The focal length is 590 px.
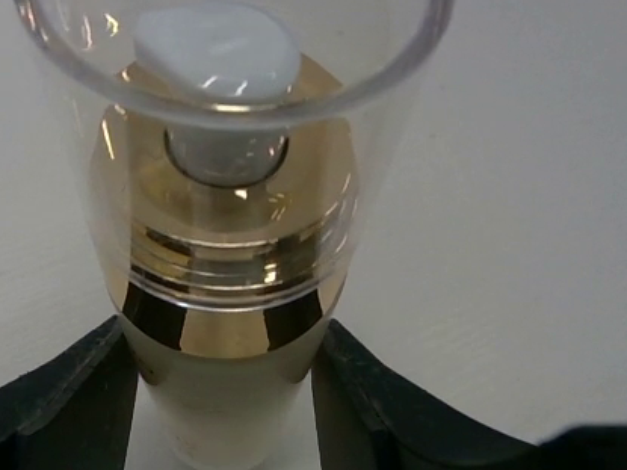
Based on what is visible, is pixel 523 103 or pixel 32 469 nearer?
pixel 32 469

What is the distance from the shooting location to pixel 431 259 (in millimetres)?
272

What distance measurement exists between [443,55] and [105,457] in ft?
1.01

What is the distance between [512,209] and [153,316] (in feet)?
0.85

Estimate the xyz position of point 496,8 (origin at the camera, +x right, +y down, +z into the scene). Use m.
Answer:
(0.114, -0.142, 0.391)

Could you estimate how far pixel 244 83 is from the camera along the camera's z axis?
6.1 cm

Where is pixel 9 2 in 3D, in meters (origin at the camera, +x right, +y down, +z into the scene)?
(-0.161, -0.124, 0.302)

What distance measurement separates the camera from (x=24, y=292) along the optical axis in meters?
0.22

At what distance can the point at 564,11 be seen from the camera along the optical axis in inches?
15.96

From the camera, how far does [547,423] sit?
240mm

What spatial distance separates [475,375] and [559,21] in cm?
26.1

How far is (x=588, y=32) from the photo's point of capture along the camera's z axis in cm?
39.8

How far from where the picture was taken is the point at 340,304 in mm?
249

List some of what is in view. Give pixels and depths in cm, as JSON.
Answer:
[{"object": "bottle", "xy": [224, 420], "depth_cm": 9.0}]

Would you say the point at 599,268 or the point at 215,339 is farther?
the point at 599,268

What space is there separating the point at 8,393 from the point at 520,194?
0.881 ft

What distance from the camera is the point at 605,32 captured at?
402 mm

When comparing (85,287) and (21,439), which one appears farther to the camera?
(85,287)
